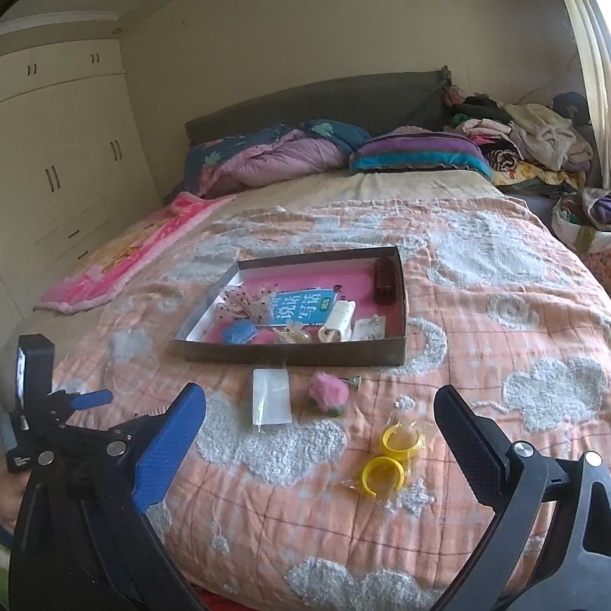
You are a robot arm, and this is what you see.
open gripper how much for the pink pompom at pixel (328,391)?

39 millimeters

